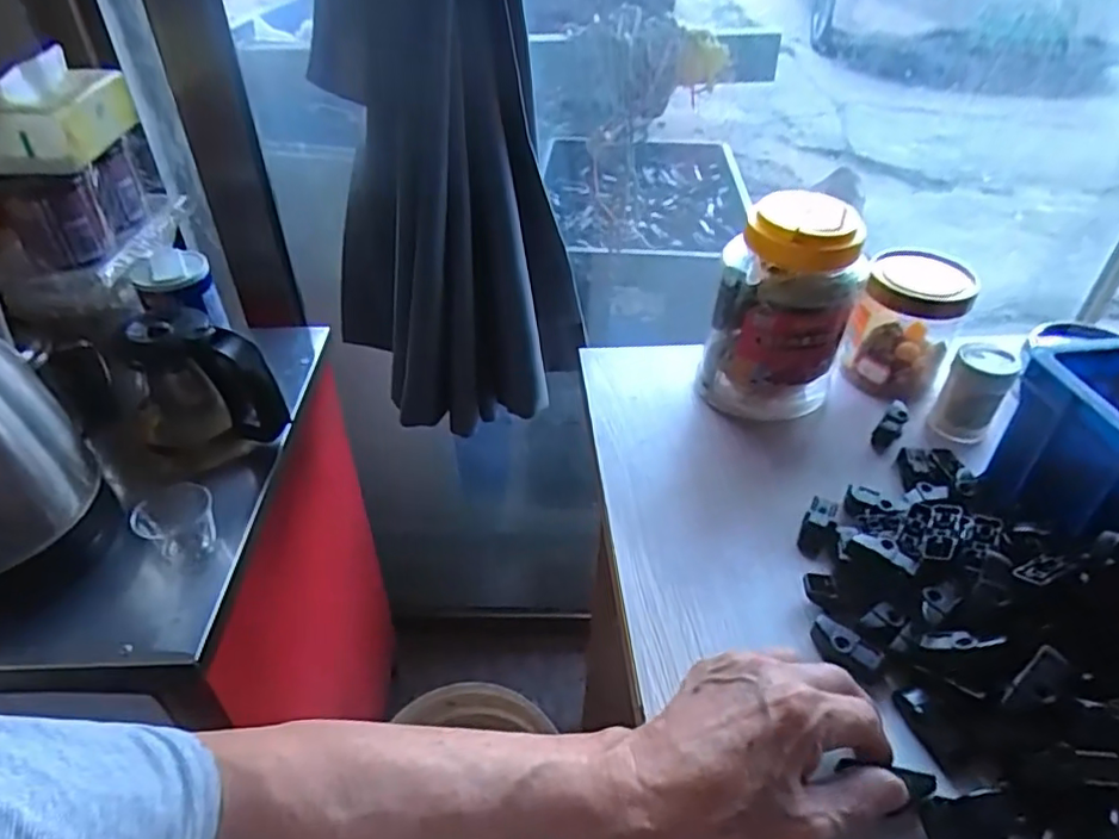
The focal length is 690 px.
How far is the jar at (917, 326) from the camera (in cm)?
61.0
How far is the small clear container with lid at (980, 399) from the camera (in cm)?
56.2
